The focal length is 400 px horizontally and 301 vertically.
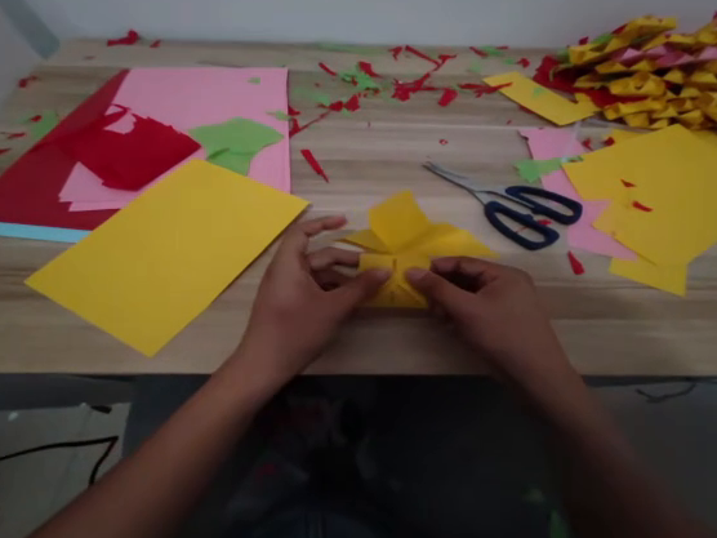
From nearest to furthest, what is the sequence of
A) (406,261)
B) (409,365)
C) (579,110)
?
(406,261) < (409,365) < (579,110)

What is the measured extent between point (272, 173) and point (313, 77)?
230mm

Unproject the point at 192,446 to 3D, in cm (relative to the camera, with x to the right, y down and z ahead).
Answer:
(-8.7, 12.1, 23.7)

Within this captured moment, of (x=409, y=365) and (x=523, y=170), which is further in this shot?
(x=523, y=170)

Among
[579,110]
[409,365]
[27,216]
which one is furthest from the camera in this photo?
[579,110]

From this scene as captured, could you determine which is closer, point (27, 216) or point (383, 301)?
point (383, 301)

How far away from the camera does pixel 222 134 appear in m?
0.424

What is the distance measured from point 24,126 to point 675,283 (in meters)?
0.714

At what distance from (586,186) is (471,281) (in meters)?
0.233

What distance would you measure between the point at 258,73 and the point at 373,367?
1.633 feet

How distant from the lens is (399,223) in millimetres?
265

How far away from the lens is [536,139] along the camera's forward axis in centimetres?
44.8

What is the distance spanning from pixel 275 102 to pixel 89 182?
24.2 centimetres

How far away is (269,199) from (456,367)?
252 millimetres

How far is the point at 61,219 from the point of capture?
0.372 m

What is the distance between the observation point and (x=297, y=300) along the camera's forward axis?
10.09 inches

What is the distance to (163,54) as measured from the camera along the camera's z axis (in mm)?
510

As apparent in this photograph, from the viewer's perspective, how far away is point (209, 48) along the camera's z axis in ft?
1.707

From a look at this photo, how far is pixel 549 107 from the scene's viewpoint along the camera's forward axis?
1.566 ft

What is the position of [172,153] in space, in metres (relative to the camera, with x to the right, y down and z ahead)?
(-0.198, -0.162, 0.405)

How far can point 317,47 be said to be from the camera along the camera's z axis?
1.743 ft

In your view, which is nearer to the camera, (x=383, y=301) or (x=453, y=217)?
(x=383, y=301)

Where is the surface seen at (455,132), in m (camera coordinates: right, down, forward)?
(0.116, -0.215, 0.451)
